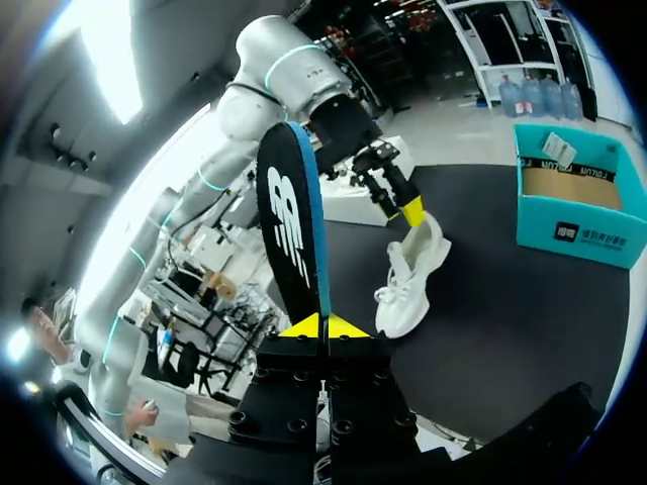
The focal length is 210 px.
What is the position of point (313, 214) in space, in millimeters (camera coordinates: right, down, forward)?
(-5, -11, 100)

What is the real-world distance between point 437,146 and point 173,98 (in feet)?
16.563

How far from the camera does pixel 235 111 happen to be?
256mm

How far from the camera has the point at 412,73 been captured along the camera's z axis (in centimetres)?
297.3

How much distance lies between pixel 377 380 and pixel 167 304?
2271 millimetres

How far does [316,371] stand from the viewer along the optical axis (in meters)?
0.076

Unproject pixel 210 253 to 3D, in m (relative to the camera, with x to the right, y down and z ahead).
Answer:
(-2.028, 0.264, 3.413)

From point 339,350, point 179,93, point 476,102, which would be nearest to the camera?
point 339,350

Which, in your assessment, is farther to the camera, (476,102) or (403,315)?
(476,102)

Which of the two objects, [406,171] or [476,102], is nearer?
[406,171]

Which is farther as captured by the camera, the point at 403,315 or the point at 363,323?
the point at 363,323

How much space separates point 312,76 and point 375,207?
443 mm

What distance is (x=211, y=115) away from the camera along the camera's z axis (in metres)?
3.770

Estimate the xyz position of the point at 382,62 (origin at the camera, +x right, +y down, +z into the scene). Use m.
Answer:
(1.111, -3.413, 2.996)

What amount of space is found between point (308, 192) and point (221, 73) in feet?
18.683

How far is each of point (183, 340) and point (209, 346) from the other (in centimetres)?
63.7

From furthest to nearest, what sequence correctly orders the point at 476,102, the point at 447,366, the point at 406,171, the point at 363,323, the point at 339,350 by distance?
the point at 476,102
the point at 406,171
the point at 363,323
the point at 447,366
the point at 339,350

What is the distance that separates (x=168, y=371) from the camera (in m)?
1.451

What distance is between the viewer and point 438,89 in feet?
9.032

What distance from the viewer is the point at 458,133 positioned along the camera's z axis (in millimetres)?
1891

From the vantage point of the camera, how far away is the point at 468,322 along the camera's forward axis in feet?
1.107

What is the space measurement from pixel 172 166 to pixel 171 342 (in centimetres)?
377.4

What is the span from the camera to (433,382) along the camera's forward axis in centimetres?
30.8
